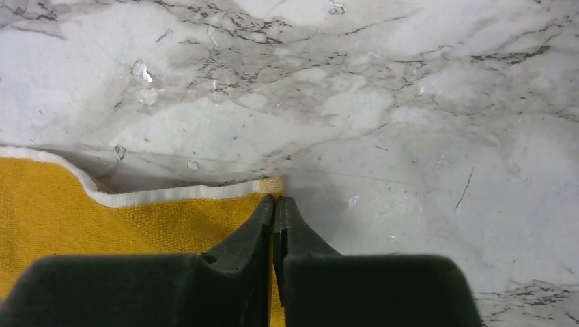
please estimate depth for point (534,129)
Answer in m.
Its depth is about 0.131 m.
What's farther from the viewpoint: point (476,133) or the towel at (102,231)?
The towel at (102,231), I'd say.
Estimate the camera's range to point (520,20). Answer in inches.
4.8 in from the camera.
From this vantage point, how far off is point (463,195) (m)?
About 0.142 m from the camera.
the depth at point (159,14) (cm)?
About 13.7 cm from the camera.
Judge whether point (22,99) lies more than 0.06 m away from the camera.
Yes
